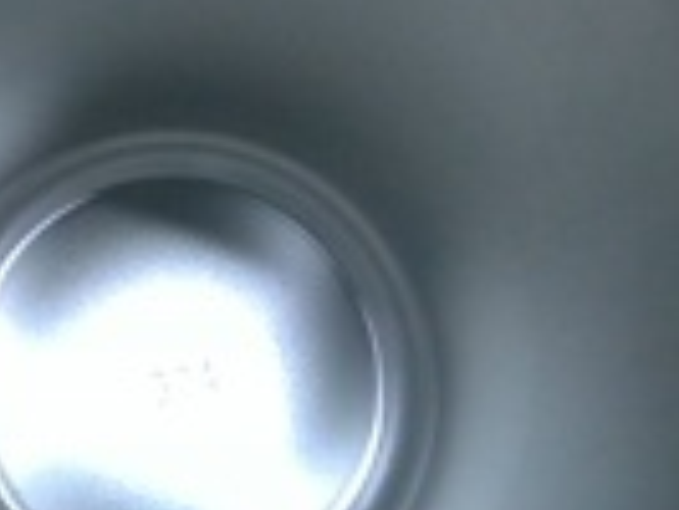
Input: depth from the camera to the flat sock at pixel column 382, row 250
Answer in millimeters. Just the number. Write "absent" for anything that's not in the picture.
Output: absent
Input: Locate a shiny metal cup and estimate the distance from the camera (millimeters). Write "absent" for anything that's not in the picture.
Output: column 181, row 170, 118 mm
